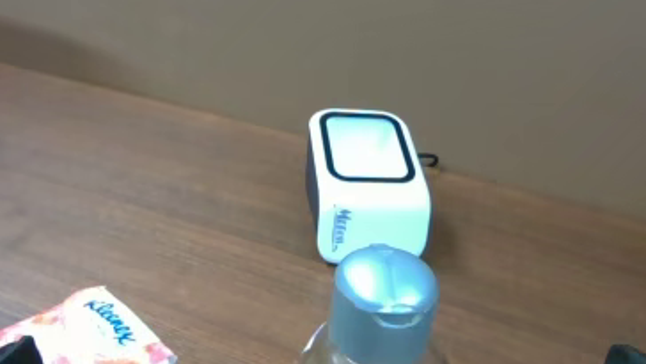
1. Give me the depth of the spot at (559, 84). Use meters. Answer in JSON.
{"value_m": 0.56}
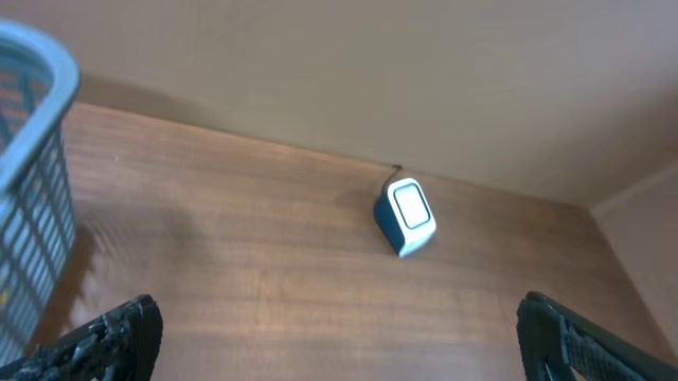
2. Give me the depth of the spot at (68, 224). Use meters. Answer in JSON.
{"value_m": 0.40}
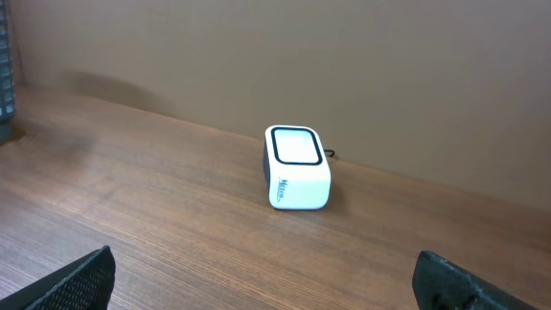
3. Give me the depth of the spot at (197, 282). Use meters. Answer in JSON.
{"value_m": 0.32}
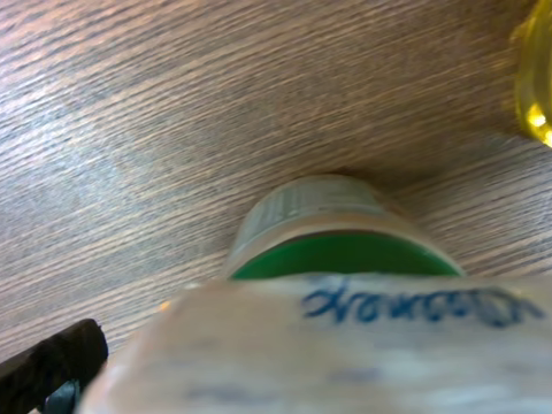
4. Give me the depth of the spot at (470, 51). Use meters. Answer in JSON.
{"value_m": 0.12}
